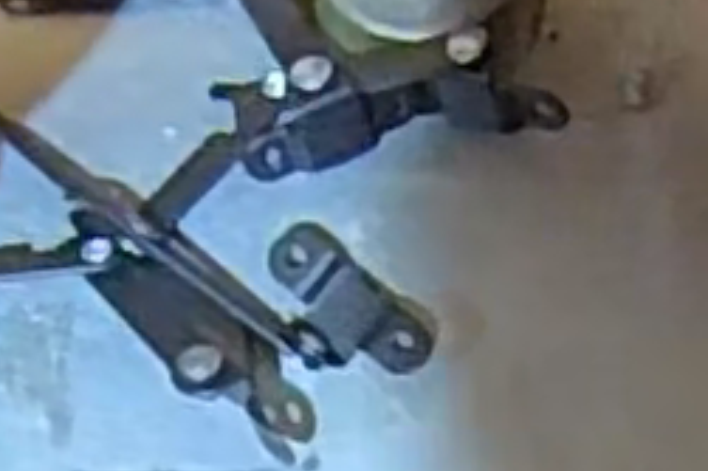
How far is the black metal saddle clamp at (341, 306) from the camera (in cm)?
32.4
